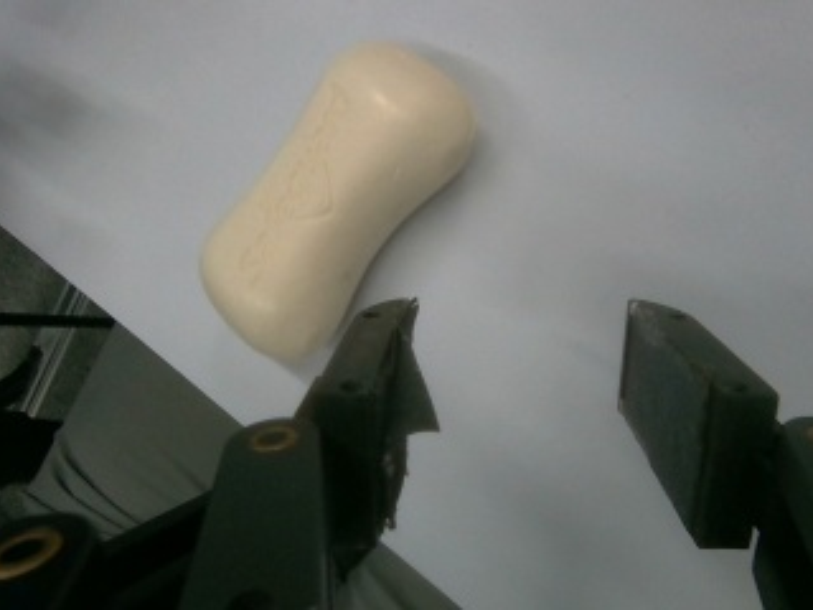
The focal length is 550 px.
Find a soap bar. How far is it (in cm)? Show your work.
Pixel: (339, 191)
Endpoints: (235, 327), (435, 68)
Apparent size = √((435 − 235)² + (327 − 68)²) = 327 px
Actual size ≈ 9.1 cm
Depth = focal length × actual size / apparent size = 550 × 9.1 / 327 = 15.3 cm
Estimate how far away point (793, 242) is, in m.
0.129
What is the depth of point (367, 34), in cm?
17.7
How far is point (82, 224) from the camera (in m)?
0.216
